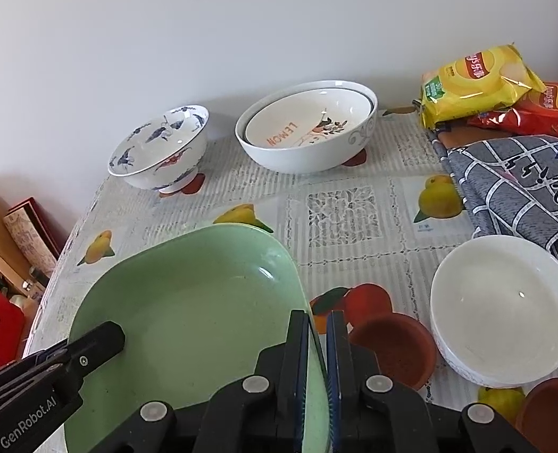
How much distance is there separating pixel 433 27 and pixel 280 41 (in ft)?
0.821

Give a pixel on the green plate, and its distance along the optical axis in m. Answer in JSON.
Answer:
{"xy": [193, 333], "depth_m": 0.163}

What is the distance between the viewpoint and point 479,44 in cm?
41.8

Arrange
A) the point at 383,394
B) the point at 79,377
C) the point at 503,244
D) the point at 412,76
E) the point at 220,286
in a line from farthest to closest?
the point at 412,76, the point at 503,244, the point at 220,286, the point at 79,377, the point at 383,394

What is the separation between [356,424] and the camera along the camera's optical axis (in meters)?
0.065

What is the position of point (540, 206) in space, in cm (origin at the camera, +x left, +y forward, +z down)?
(-22.1, 21.4, -1.9)

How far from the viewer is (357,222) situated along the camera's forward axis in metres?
0.353

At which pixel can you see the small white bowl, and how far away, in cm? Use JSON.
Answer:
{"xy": [505, 311], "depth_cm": 21.6}

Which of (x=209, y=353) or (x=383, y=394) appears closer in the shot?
(x=383, y=394)

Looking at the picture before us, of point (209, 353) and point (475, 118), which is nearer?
point (209, 353)

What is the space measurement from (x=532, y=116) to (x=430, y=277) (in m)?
0.287

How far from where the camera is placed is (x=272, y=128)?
0.489m

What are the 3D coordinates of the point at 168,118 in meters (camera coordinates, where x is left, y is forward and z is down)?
(0.199, 0.539, -0.191)

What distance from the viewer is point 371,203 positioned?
1.183 ft

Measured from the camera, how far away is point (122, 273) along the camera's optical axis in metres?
0.171

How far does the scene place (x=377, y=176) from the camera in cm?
38.6

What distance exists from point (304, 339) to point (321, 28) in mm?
492

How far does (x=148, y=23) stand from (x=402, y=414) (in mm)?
599

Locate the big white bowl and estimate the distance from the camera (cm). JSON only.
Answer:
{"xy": [305, 154], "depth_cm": 36.9}

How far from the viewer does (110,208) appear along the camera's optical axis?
0.535 metres
